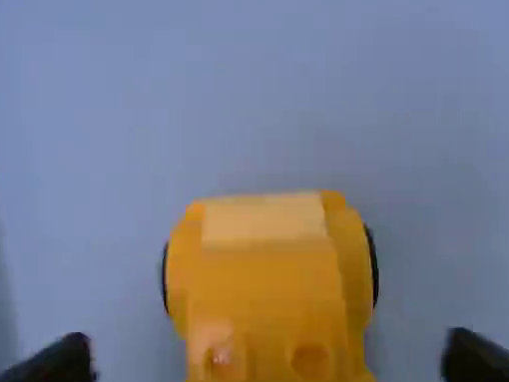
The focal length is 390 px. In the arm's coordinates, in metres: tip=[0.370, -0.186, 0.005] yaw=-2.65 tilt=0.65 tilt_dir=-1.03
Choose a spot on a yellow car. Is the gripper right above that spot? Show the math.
Yellow car: at (268, 285)
Going straight down, the gripper lands at: (269, 352)
Error right in the picture ≈ 0.000 m
Error up in the picture ≈ 0.016 m
Picture right, in the arm's axes = (cos(yaw), sin(yaw)) = (cos(-2.65), sin(-2.65)) = (-0.882, -0.472)
Picture up, in the arm's axes = (-sin(yaw), cos(yaw)) = (0.472, -0.882)
Move = error right · picture right + error up · picture up = 0.000 · (-0.882, -0.472) + 0.016 · (0.472, -0.882) = (0.008, -0.014) m
Goal = tip + move = (0.370, -0.186) + (0.008, -0.014) = (0.378, -0.200) m
Distance to move = √(0.008² + (-0.014)²) = 0.016 m
Lined up (within 0.02 m)? 0.016 < 0.02, so yes
